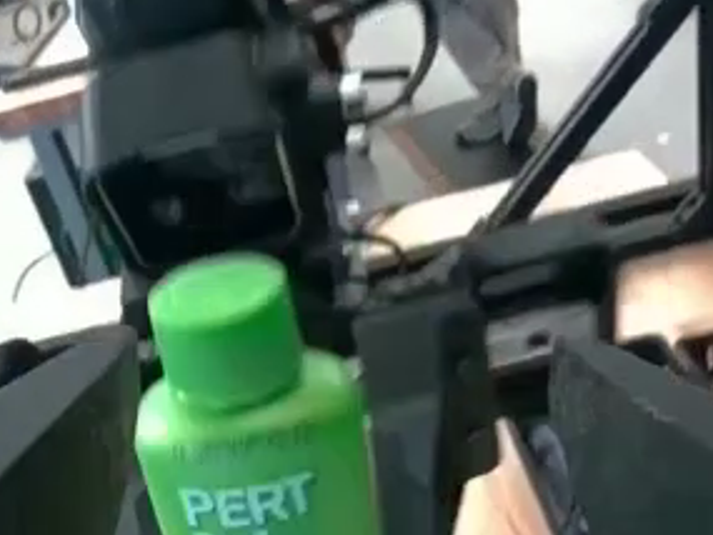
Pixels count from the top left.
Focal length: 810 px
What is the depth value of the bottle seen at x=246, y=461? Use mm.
126 millimetres

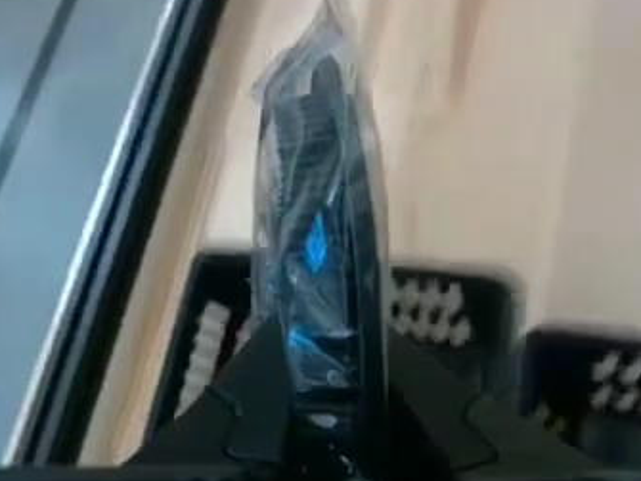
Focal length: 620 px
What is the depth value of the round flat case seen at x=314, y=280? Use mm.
77 millimetres

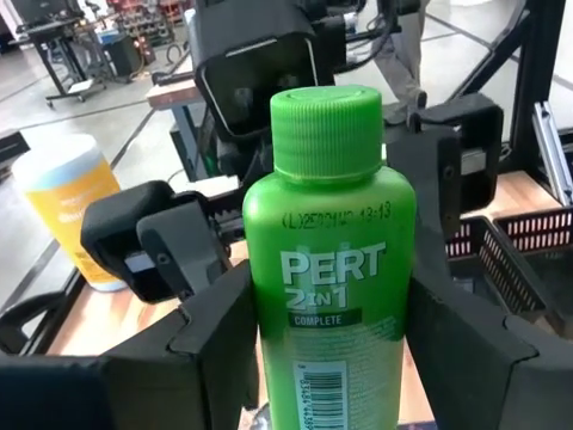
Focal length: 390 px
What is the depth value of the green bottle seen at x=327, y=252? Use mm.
81 millimetres

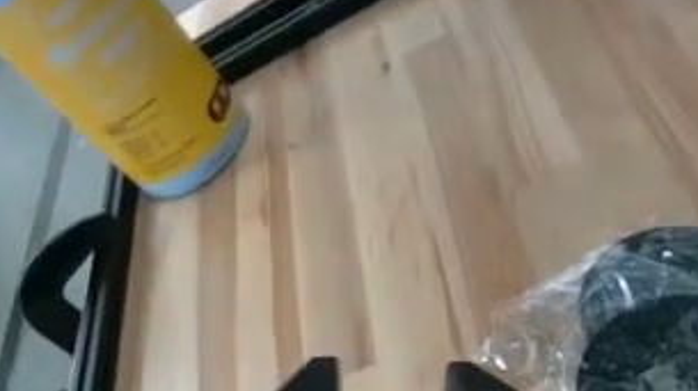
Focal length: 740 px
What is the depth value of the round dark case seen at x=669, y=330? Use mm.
292 millimetres

